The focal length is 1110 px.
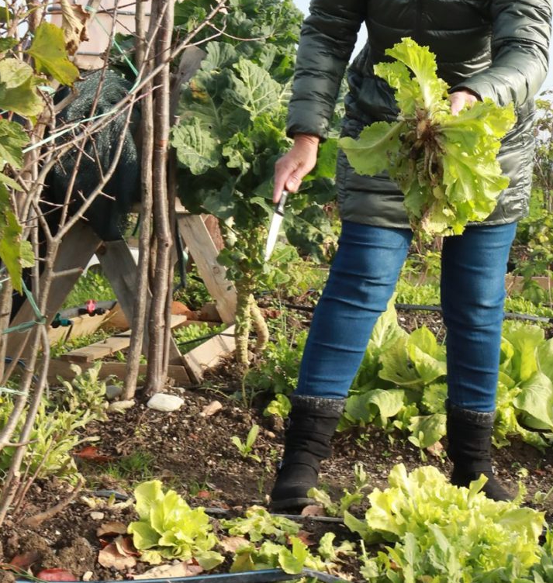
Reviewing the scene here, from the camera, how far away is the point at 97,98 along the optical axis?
2.97 m

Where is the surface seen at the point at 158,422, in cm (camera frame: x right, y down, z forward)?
(-41, 45, 394)

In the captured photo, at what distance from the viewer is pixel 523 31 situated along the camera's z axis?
110 inches

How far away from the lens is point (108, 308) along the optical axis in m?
5.67

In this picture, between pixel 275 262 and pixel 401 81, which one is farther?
pixel 275 262

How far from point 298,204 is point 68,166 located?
93cm

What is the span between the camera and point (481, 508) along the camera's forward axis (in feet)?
8.42

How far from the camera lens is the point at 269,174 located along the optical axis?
14.2ft

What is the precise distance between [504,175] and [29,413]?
135cm

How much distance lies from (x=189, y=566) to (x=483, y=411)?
1.03m

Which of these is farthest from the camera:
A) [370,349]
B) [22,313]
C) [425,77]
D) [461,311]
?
[22,313]

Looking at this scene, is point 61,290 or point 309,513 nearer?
point 309,513

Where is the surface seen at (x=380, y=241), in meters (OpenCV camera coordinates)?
(0.29, -0.14, 3.05)

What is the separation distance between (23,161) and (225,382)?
2.12m

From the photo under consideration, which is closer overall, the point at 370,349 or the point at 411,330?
the point at 370,349

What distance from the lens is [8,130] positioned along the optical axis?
2.16 m

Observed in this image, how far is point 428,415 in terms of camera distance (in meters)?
3.87

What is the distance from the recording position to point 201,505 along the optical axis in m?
3.18

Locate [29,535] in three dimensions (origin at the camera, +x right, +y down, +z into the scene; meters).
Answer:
(-0.58, 0.57, 2.69)

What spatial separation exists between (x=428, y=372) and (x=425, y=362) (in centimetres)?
4

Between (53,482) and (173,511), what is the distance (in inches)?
21.7

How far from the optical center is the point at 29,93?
226 centimetres

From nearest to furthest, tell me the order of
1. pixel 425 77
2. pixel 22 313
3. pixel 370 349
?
pixel 425 77 → pixel 370 349 → pixel 22 313
